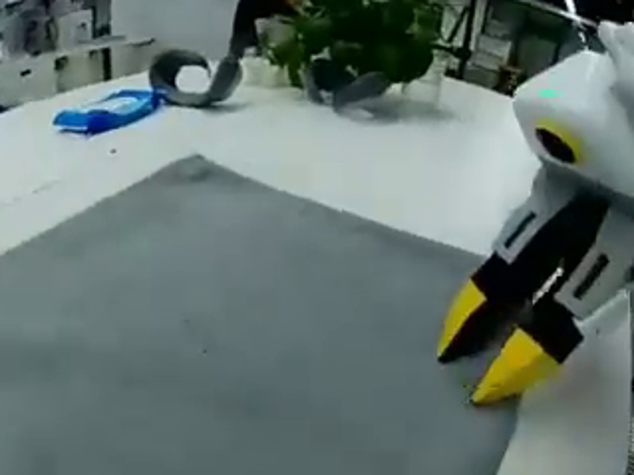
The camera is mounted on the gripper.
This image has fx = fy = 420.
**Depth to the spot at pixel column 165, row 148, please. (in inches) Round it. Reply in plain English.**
In this image, the depth of the spot at pixel column 165, row 148 is roughly 20 inches.

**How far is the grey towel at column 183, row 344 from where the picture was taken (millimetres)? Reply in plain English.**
The grey towel at column 183, row 344 sits 221 millimetres from the camera.

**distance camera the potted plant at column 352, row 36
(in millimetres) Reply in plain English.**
The camera is separated from the potted plant at column 352, row 36 by 751 millimetres.

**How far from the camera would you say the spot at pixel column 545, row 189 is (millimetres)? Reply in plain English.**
The spot at pixel column 545, row 189 sits 230 millimetres from the camera.

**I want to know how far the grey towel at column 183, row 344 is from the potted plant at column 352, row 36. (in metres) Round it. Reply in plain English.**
The straight-line distance between the grey towel at column 183, row 344 and the potted plant at column 352, row 36 is 0.71 metres.

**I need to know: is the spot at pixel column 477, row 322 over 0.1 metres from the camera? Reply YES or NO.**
YES

